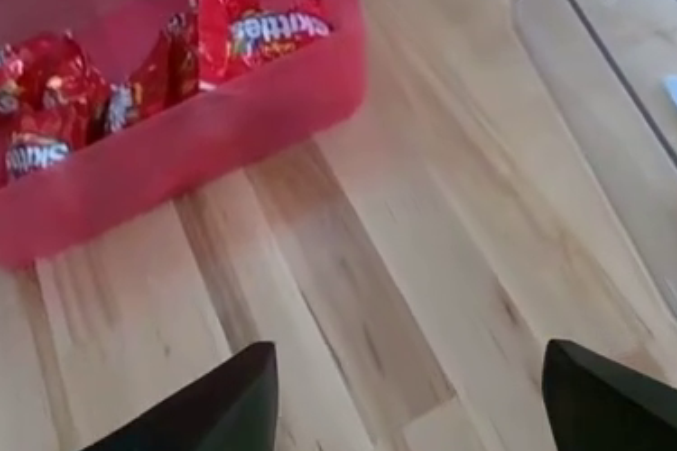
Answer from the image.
> Suppose a robot must pull the shiny red candy packet at (51, 130), not push it, so it lines up with the image centre. Which side of the shiny red candy packet at (51, 130) should the gripper hold, right or left?
right
> Is the gripper's left side, from the camera's view, the side facing the shiny red candy packet at (51, 130)?
yes
